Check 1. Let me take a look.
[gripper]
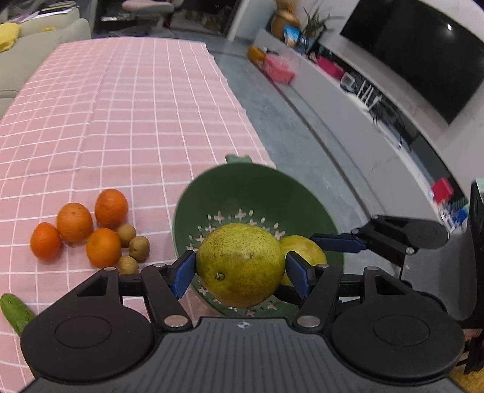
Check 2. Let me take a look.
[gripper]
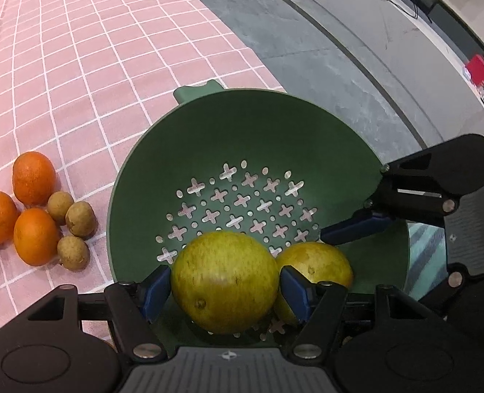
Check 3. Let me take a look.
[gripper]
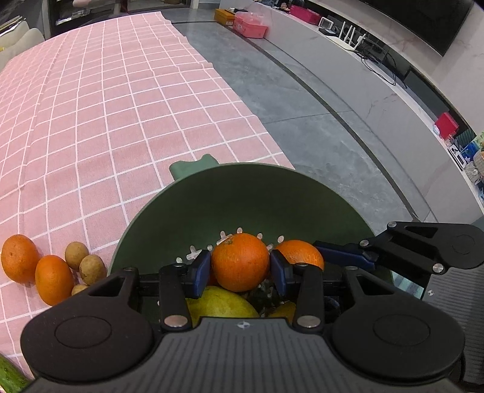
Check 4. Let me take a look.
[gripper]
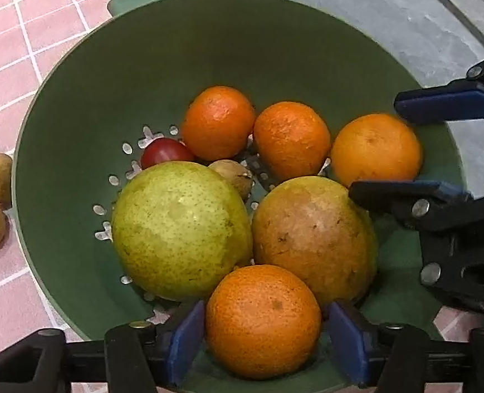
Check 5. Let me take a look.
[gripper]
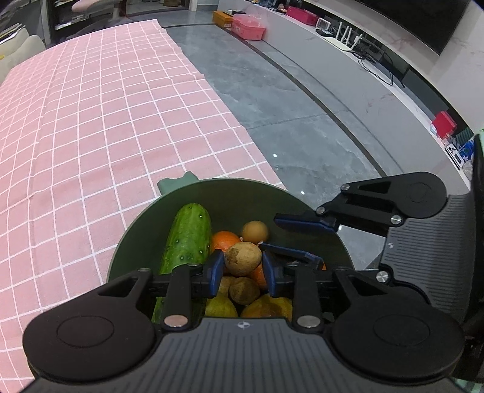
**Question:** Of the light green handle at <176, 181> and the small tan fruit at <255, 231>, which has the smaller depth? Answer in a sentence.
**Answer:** Weighing the light green handle at <176, 181> against the small tan fruit at <255, 231> for camera distance, the nearer is the light green handle.

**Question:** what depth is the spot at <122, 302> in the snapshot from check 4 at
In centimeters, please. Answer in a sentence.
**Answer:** The estimated depth of the spot at <122, 302> in the snapshot from check 4 from the camera is 18.4 cm.

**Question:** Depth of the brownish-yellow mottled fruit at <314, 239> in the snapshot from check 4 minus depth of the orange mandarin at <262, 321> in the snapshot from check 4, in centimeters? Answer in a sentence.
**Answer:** The depth gap between the orange mandarin at <262, 321> in the snapshot from check 4 and the farther brownish-yellow mottled fruit at <314, 239> in the snapshot from check 4 is 3.7 cm.

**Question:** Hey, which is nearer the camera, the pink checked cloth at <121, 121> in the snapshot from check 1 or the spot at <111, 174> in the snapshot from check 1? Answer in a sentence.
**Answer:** Between the spot at <111, 174> in the snapshot from check 1 and the pink checked cloth at <121, 121> in the snapshot from check 1, the nearer to the camera turns out to be the spot at <111, 174> in the snapshot from check 1.

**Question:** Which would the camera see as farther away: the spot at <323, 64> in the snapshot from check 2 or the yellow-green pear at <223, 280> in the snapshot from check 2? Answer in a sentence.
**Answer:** Looking at the spot at <323, 64> in the snapshot from check 2 and the yellow-green pear at <223, 280> in the snapshot from check 2, the one further back is the spot at <323, 64> in the snapshot from check 2.

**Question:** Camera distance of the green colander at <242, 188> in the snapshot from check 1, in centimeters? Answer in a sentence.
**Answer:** The green colander at <242, 188> in the snapshot from check 1 has a depth from the camera of 28.9 cm.

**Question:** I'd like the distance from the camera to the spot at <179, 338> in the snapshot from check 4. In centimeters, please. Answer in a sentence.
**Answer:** Seen from the camera, the spot at <179, 338> in the snapshot from check 4 lies at a depth of 11.2 cm.

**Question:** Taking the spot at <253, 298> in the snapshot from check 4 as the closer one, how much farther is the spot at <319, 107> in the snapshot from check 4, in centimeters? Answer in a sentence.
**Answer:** The difference in camera distance, the spot at <319, 107> in the snapshot from check 4 minus the spot at <253, 298> in the snapshot from check 4, is 9.6 cm.

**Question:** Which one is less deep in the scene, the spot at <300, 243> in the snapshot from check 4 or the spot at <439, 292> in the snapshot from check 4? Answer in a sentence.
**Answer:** Between the spot at <300, 243> in the snapshot from check 4 and the spot at <439, 292> in the snapshot from check 4, the one more in the foreground is the spot at <439, 292> in the snapshot from check 4.

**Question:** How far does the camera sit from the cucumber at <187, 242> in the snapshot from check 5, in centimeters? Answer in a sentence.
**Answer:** The picture puts the cucumber at <187, 242> in the snapshot from check 5 at a depth of 15.1 cm.

